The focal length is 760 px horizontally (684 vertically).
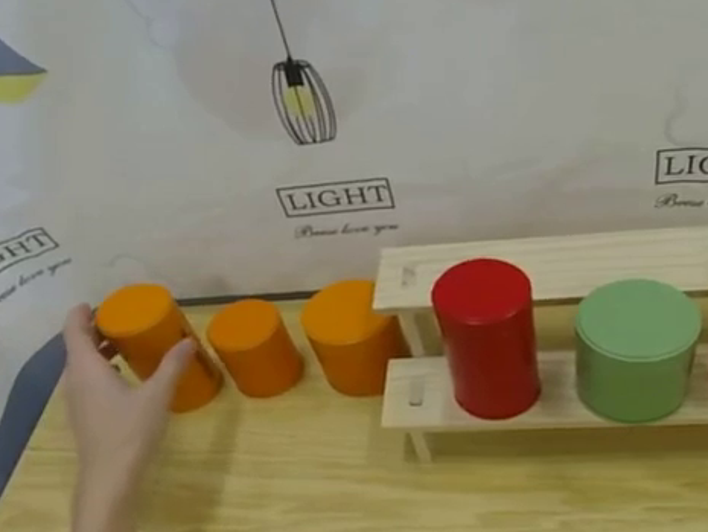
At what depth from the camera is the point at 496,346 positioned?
45.6cm

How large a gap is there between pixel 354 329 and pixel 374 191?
130 millimetres

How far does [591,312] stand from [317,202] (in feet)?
0.858

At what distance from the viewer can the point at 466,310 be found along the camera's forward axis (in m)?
0.447

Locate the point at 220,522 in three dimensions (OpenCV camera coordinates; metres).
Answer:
(-0.096, 0.205, 0.540)

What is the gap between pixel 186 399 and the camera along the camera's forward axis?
2.054 feet

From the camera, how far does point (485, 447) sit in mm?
528

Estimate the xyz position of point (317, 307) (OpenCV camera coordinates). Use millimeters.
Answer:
(-27, 36, 581)

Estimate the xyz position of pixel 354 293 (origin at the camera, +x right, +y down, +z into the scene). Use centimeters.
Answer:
(0.1, 2.4, 56.9)

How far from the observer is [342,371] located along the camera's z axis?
1.926 ft

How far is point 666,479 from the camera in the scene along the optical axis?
0.486m

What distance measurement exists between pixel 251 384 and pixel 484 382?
0.217m

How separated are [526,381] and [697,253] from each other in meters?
0.152

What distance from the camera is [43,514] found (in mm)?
596

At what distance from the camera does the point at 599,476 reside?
0.499m

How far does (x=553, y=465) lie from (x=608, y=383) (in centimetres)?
9.1

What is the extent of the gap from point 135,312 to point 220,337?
0.067 m

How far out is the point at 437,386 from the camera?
527 millimetres
